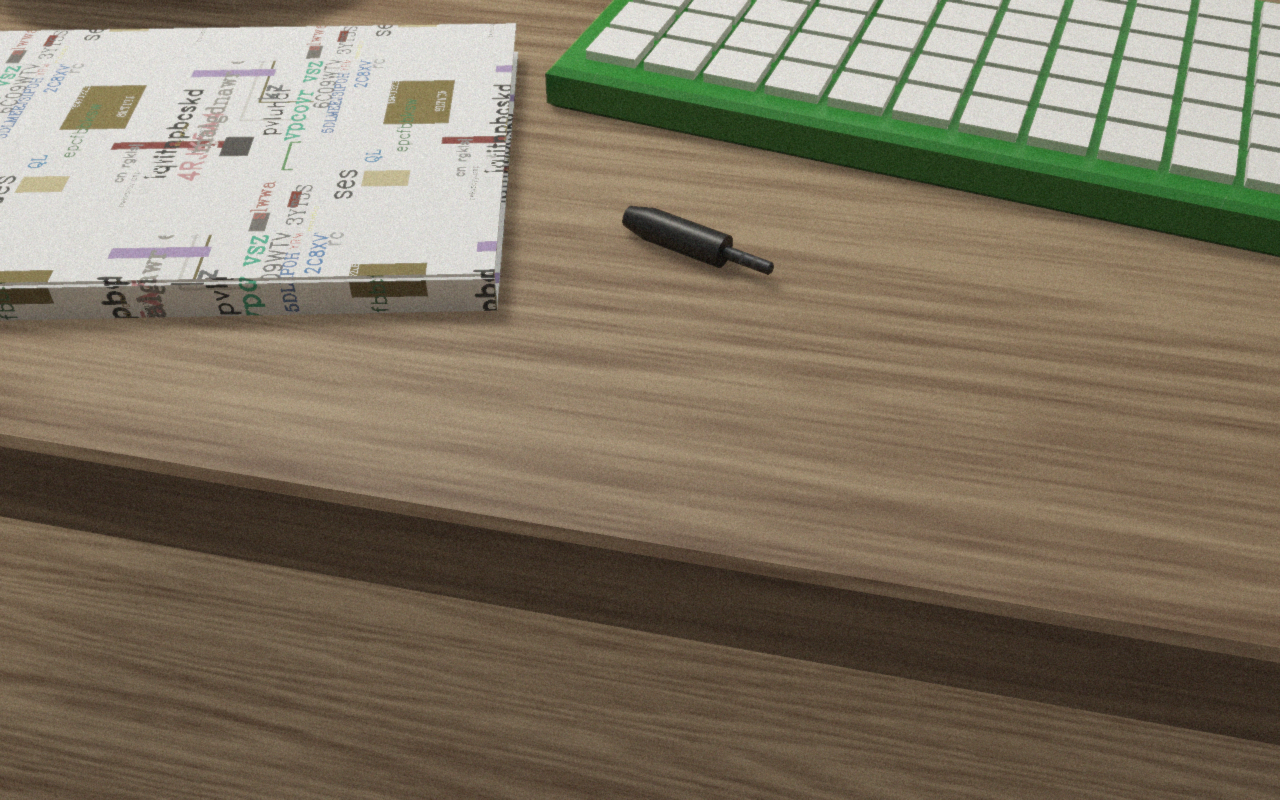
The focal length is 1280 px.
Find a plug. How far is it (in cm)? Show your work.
Location: (689, 238)
Endpoints: (624, 214), (772, 269)
Size in the image = sqrt((772 - 624)**2 + (269 - 214)**2) = 158 px
Real size ~ 4.4 cm
Depth = focal length * real size / size in the image = 1280 * 4.4 / 158 = 35.6 cm
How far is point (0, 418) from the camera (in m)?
0.295
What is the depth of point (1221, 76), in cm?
38.0
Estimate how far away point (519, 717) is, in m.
1.121
